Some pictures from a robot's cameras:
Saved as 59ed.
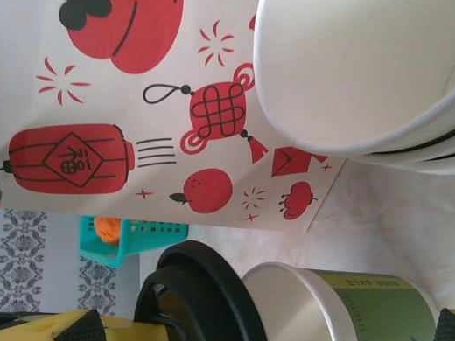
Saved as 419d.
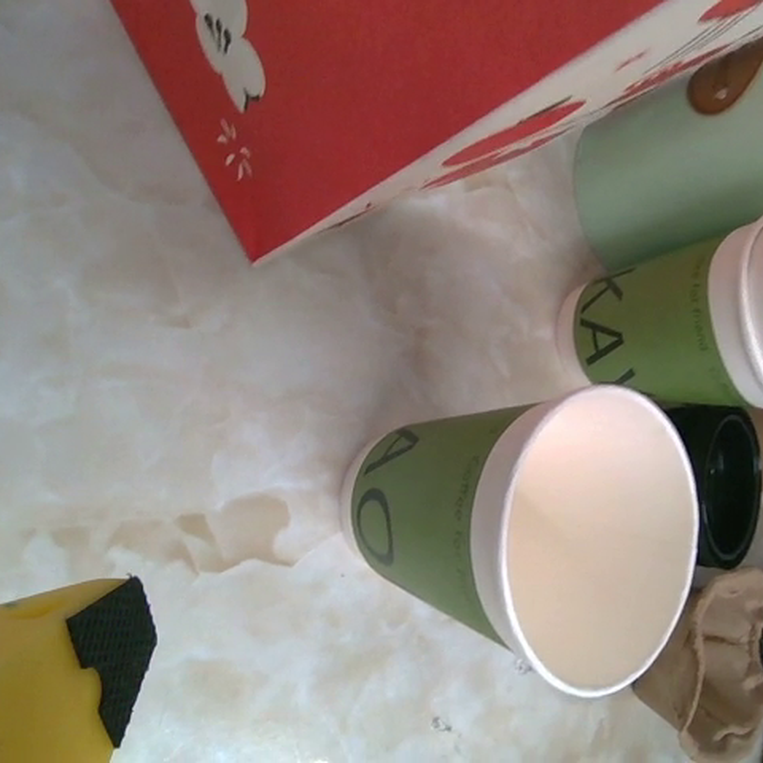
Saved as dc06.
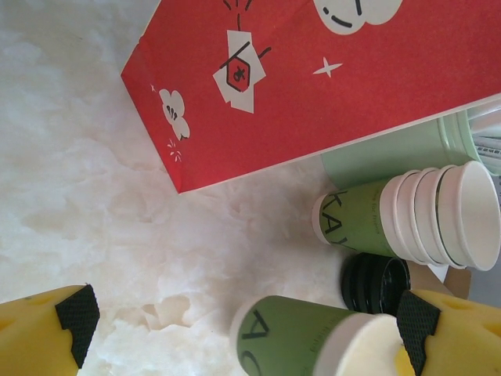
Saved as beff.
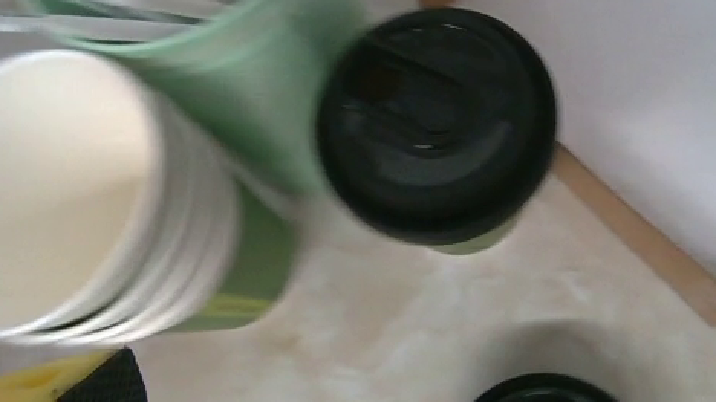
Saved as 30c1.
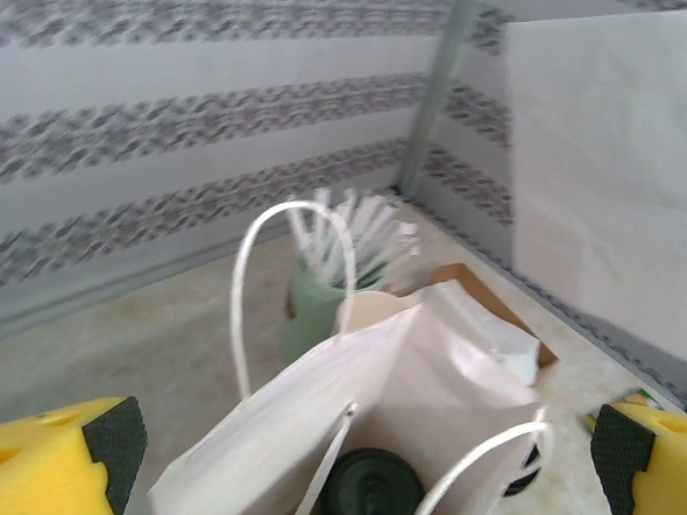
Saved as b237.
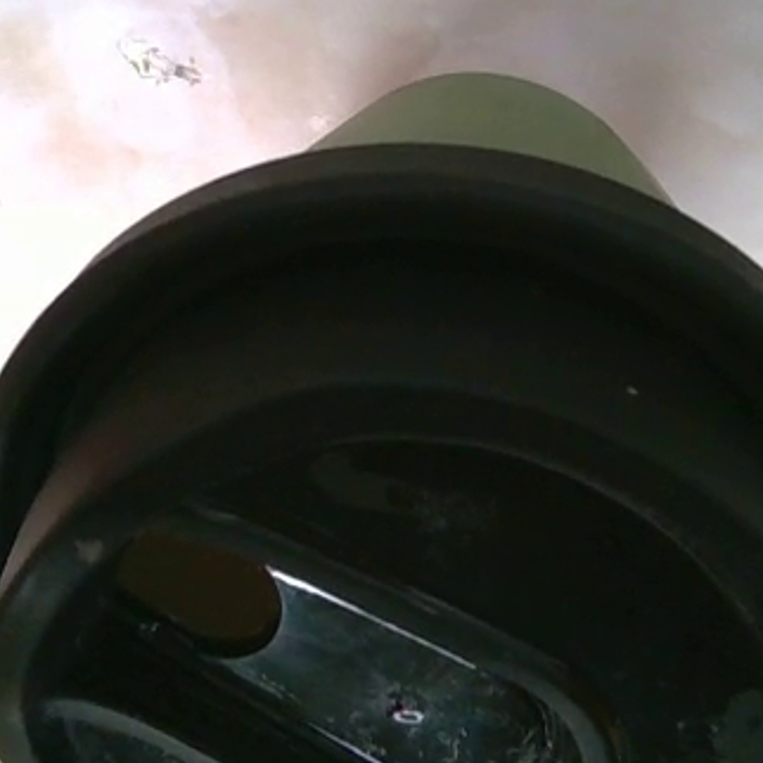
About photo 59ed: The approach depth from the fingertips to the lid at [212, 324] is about 3cm.
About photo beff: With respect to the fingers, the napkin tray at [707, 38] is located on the right.
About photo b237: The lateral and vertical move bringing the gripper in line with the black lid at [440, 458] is 0cm right and 3cm up.
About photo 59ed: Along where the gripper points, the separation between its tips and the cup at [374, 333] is 5cm.
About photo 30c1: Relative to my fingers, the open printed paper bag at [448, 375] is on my right.
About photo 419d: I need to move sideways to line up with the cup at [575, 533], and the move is 4cm right.
